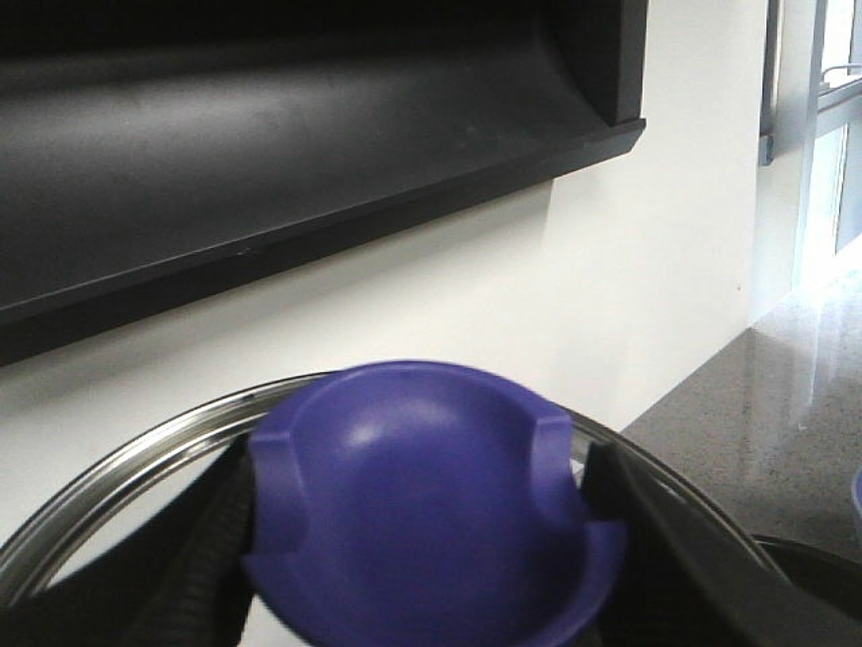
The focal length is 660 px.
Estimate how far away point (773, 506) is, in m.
0.560
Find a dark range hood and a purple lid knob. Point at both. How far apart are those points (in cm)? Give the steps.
Dark range hood: at (195, 148), depth: about 28.1 cm
Purple lid knob: at (426, 522), depth: about 11.0 cm
Offset in the image plane: about 14.0 cm
Depth offset = 28.1 - 11.0 = 17.1 cm
Distance = sqrt(offset in the image plane^2 + depth offset^2) = sqrt(14.0^2 + 17.1^2) = 22.1 cm
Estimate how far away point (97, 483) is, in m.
0.155
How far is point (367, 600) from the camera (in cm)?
9.8
